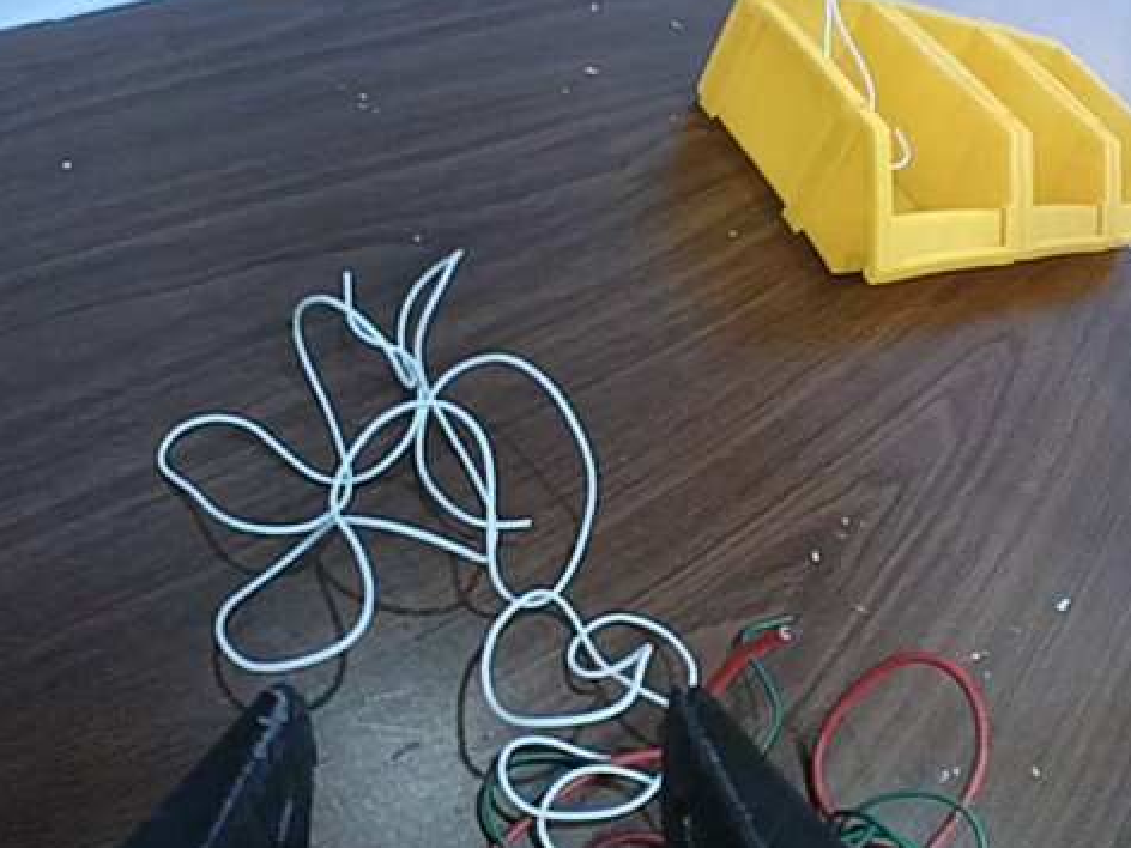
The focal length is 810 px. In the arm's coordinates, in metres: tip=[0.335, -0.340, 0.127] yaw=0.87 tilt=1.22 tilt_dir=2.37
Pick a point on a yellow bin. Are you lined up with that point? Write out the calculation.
Yellow bin: pixel (1029, 159)
Going straight down, the gripper lands at: (400, 836)
Offset right in the image ≈ 0.295 m
Offset up in the image ≈ 0.277 m
Image right, in the arm's axes = (cos(yaw), sin(yaw)) = (cos(0.87), sin(0.87)) = (0.645, 0.764)
Image up, in the arm's axes = (-sin(yaw), cos(yaw)) = (-0.764, 0.645)
Move = offset right · image right + offset up · image up = 0.295 · (0.645, 0.764) + 0.277 · (-0.764, 0.645) = (-0.021, 0.404) m
Goal = tip + move = (0.335, -0.340) + (-0.021, 0.404) = (0.314, 0.064) m
Distance to move = √((-0.021)² + 0.404²) = 0.405 m
Lined up (within 0.02 m)? 0.405 ≥ 0.02, so no
